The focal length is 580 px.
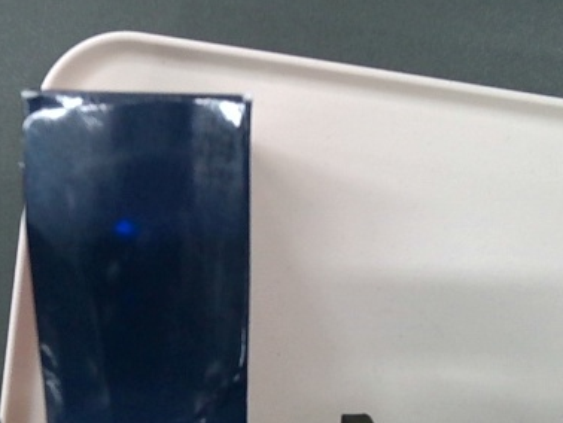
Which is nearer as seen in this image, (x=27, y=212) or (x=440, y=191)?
(x=27, y=212)

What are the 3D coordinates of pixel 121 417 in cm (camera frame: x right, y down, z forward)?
(-3.7, 4.8, 13.0)

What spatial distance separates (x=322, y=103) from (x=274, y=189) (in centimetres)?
3.8

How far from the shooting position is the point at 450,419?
247 mm

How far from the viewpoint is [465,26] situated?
0.778 feet

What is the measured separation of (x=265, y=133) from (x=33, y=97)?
4.75 inches

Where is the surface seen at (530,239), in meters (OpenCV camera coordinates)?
(0.100, 0.011, 0.246)

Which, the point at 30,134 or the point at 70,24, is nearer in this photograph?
the point at 30,134

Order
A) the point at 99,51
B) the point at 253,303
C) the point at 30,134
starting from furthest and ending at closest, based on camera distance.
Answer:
the point at 253,303, the point at 99,51, the point at 30,134

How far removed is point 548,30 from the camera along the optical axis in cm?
24.1

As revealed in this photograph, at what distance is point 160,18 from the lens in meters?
0.222

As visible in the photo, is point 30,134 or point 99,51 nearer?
point 30,134

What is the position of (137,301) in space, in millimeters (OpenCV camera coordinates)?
(-33, 20, 128)

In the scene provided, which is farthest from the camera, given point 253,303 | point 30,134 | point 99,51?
point 253,303

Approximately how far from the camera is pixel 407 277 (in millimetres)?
241

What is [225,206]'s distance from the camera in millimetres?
129

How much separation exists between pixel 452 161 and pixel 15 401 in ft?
0.652

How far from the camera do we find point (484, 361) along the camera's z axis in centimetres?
24.7

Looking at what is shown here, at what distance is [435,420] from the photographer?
9.71 inches

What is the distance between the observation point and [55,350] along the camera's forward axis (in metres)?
0.126

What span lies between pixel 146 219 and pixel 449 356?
16.5cm

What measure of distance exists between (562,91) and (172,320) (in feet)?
0.626

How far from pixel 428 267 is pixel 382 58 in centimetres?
8.5
